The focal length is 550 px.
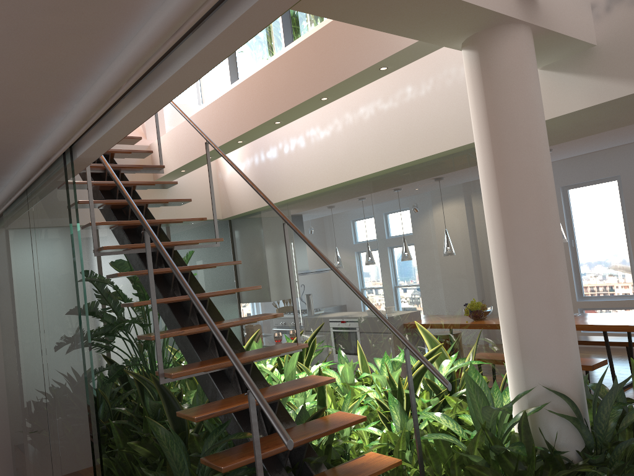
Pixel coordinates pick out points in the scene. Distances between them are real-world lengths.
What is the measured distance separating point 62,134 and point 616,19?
2.78m

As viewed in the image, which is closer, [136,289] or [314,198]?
[136,289]

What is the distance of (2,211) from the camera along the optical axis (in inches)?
159

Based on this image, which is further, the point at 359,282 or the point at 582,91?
the point at 359,282

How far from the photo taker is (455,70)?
365 centimetres

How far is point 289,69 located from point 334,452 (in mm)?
2518

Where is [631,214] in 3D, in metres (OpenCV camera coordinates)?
(4.17, -0.31, 7.29)

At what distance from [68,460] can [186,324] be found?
3.30ft

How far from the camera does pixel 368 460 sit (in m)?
2.48

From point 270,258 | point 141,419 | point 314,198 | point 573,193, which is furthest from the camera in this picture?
point 573,193

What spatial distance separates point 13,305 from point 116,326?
773 mm

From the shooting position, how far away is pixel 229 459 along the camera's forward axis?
87.4 inches

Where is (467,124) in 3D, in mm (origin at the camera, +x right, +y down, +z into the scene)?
(990, -742, 3605)

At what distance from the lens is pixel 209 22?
161 cm

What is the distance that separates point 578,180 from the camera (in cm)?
781

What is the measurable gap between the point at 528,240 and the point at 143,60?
1756 mm

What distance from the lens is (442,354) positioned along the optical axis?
347 centimetres

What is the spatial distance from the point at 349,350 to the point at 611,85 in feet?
9.77

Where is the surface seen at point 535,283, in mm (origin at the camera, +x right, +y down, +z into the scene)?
(972, 203, 2445)

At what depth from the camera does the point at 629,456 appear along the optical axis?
2.62 metres

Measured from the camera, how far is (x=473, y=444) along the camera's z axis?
238 cm

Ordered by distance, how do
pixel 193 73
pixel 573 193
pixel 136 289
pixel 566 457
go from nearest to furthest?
pixel 193 73 < pixel 566 457 < pixel 136 289 < pixel 573 193

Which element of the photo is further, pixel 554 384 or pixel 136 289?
pixel 136 289
